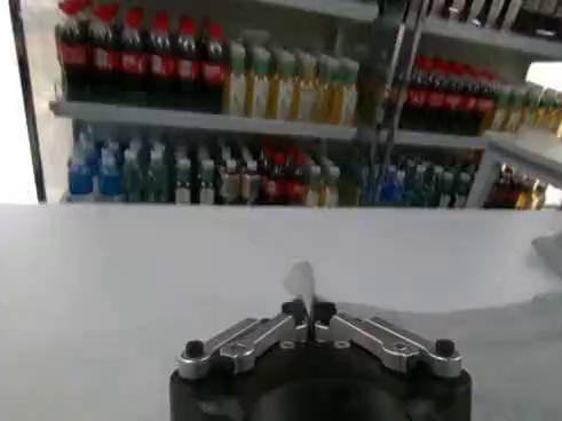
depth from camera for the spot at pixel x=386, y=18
111cm
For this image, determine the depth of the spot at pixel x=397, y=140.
131cm
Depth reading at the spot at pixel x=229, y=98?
112cm
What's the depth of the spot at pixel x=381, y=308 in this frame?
30cm
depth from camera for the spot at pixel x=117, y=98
104cm
